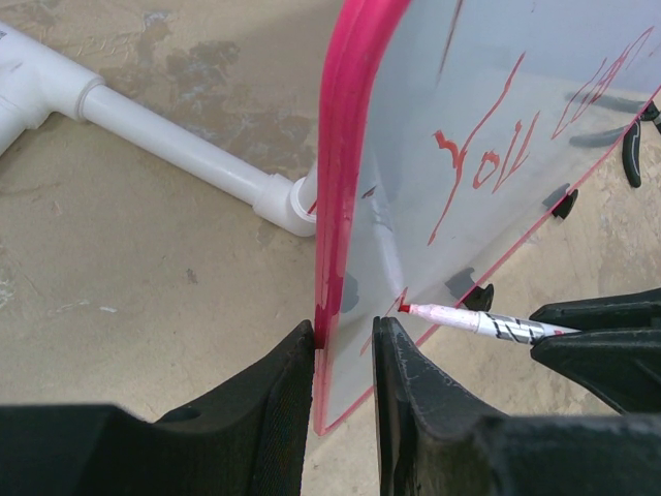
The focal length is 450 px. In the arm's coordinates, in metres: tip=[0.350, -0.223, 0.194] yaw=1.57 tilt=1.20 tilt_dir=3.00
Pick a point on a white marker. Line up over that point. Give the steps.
White marker: at (505, 328)
Where the gripper would land: (350, 324)
Offset right in the image ~ 0.069 m
Offset up in the image ~ 0.005 m
Image right, in the arm's axes = (cos(yaw), sin(yaw)) = (cos(1.57), sin(1.57)) = (0.001, 1.000)
Image up, in the arm's axes = (-sin(yaw), cos(yaw)) = (-1.000, 0.001)
Move = offset right * image right + offset up * image up = 0.069 * (0.001, 1.000) + 0.005 * (-1.000, 0.001) = (-0.005, 0.069) m
New position = tip + move = (0.350, -0.223) + (-0.005, 0.069) = (0.345, -0.154) m
Length of the move = sqrt((-0.005)**2 + 0.069**2) = 0.069 m
Lined up to begin with (within 0.02 m)? 0.069 >= 0.02, so no
